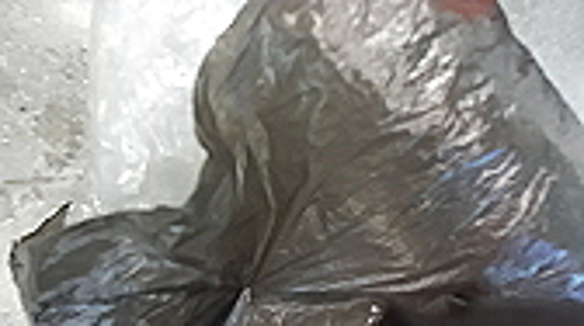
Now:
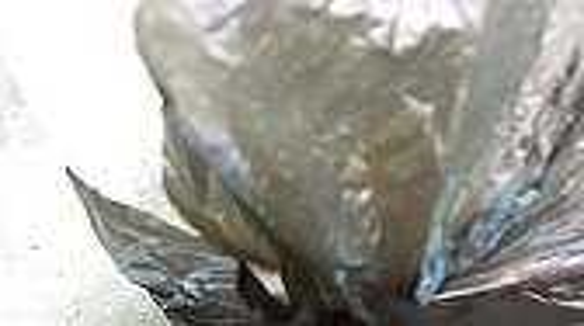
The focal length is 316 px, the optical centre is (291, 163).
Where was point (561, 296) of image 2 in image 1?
out of view
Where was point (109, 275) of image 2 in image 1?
out of view
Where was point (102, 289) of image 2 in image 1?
out of view
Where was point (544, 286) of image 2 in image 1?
out of view
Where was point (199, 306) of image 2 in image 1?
out of view
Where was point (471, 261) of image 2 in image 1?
out of view
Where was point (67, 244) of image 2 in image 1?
out of view
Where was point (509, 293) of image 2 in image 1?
out of view
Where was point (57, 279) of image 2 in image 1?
out of view
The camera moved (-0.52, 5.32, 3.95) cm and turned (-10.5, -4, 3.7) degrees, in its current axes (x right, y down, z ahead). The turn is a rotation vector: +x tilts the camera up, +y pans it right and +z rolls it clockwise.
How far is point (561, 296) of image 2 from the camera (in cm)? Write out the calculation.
In image 1: out of view, so can't triangulate
Depth by eye ≈ 13.6 cm
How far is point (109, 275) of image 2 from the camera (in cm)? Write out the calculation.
In image 1: out of view, so can't triangulate
Depth by eye ≈ 21.8 cm
